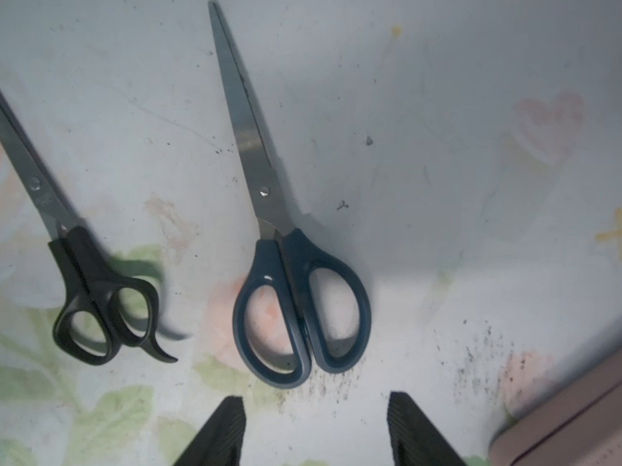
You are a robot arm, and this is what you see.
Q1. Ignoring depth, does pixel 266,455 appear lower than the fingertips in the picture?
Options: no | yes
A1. yes

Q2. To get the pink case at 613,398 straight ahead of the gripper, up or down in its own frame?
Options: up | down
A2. down

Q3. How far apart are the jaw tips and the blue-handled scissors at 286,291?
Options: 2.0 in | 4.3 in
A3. 2.0 in

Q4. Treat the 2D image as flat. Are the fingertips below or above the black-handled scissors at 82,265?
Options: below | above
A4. below

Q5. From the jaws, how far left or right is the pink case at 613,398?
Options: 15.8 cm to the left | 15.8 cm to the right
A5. 15.8 cm to the right

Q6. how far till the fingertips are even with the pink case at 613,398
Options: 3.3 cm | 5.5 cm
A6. 3.3 cm

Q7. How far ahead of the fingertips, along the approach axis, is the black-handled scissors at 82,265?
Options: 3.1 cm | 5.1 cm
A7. 5.1 cm

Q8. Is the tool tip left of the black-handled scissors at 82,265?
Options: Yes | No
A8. No

